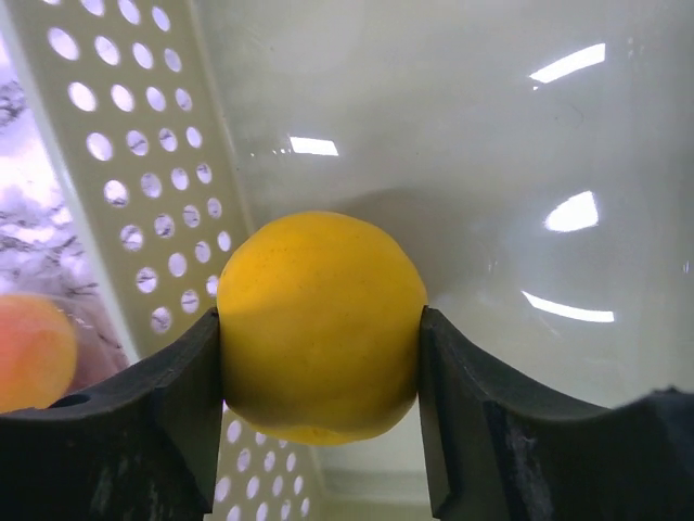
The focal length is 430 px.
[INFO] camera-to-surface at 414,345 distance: 12.6 cm
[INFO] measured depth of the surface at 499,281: 18.3 cm
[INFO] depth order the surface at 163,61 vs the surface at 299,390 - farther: the surface at 163,61
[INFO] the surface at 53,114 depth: 11.8 cm
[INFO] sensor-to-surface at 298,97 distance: 17.9 cm
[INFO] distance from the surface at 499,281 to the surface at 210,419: 13.0 cm
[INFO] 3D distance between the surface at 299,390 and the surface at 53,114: 10.3 cm
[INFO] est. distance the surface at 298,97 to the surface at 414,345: 11.5 cm
